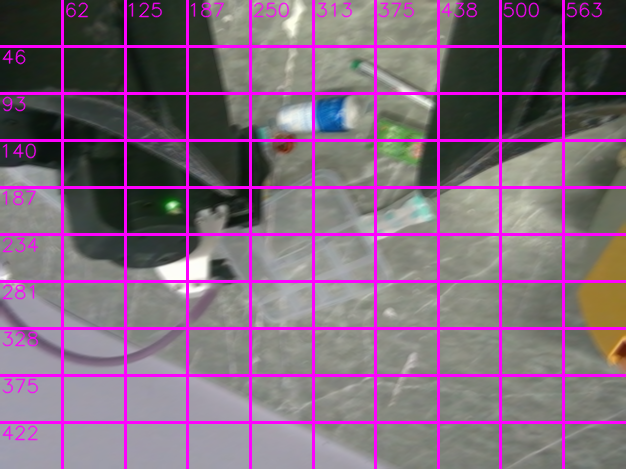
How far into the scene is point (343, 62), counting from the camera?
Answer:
The depth is 0.396 m.
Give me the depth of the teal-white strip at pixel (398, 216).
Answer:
0.418 m from the camera.
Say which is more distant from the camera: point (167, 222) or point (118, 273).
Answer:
The farther one is point (118, 273).
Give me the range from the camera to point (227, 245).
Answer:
The depth is 0.549 m.
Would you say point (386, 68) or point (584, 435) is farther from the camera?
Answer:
Point (584, 435) is further.
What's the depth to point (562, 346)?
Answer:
Maybe 0.420 m.
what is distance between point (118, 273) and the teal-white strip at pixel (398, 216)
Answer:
Best guess: 0.509 m.
